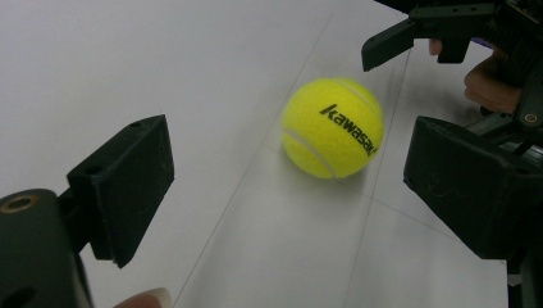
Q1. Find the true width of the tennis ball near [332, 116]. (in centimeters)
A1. 6.0 centimetres

